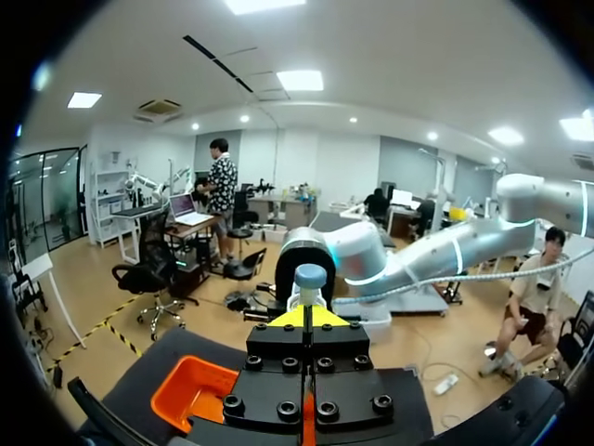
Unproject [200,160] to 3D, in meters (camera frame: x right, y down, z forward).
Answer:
(-3.241, -2.221, 5.150)

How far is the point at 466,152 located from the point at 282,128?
16.419 ft

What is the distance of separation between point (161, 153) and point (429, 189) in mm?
7249

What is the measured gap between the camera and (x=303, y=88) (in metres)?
2.392

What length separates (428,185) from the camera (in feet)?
14.657

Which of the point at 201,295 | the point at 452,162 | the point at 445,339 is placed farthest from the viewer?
the point at 452,162

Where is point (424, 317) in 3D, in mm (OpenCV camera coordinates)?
(1215, 871, 1625)

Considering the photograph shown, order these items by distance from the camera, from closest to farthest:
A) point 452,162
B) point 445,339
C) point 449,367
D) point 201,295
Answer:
point 449,367, point 445,339, point 201,295, point 452,162

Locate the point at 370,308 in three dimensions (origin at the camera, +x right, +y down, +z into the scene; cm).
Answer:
(52.4, 62.1, 145.9)

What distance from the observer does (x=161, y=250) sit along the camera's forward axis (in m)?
1.246

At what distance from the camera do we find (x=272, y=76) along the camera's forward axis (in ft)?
6.806

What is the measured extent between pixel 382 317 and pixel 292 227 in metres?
2.562

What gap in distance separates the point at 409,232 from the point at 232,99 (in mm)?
5037

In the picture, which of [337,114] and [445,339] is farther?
[337,114]

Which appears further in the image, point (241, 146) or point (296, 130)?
point (241, 146)

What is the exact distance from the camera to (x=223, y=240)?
232.3 centimetres

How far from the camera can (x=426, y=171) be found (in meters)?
4.385

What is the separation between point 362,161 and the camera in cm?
456.5

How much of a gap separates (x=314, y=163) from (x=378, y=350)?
4.242 meters

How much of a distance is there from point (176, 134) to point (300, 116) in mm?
3690

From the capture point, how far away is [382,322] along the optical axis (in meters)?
1.242

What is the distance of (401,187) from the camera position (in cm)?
461.1

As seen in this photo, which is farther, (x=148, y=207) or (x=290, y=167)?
(x=290, y=167)
